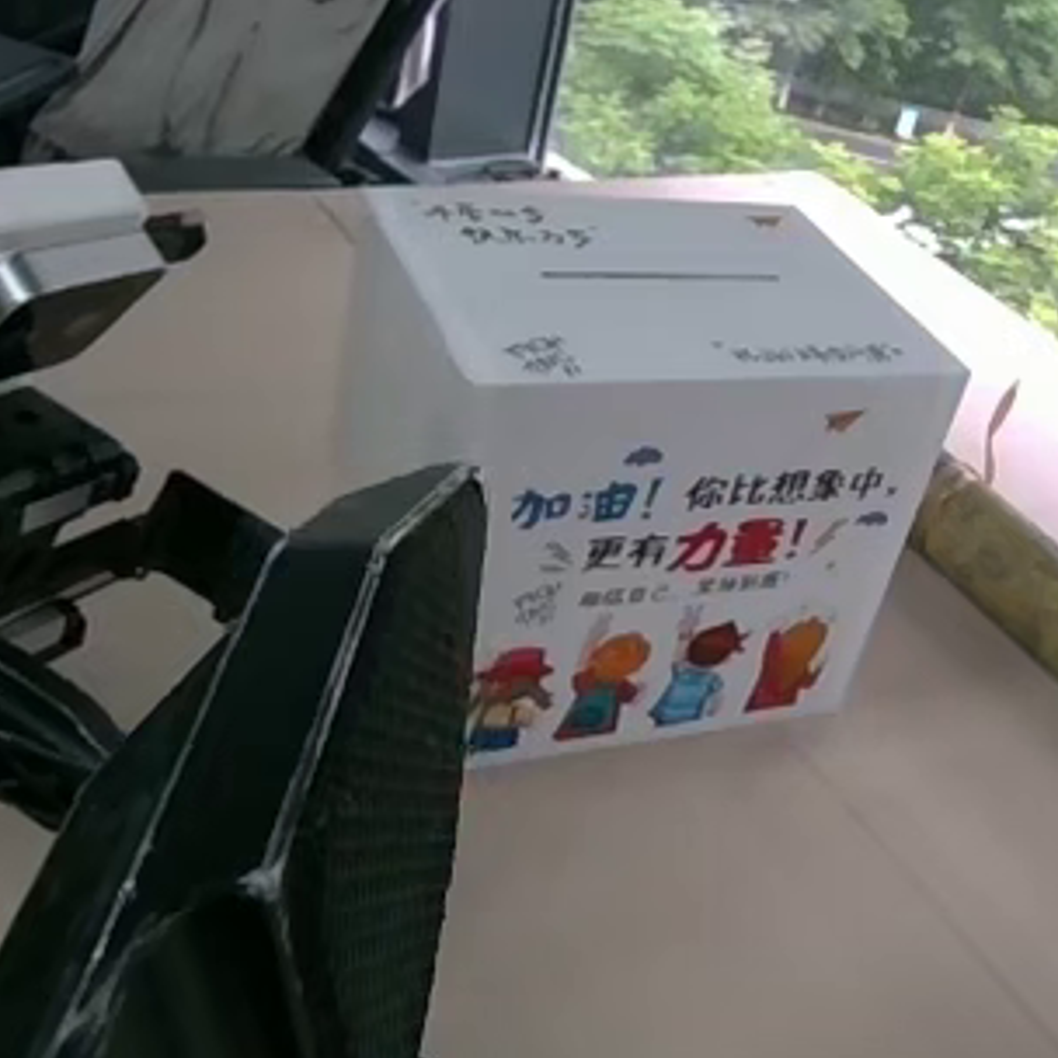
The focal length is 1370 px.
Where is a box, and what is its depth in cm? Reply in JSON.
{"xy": [697, 412], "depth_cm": 45.3}
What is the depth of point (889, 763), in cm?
51.6
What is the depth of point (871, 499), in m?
0.498
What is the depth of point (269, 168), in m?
1.085
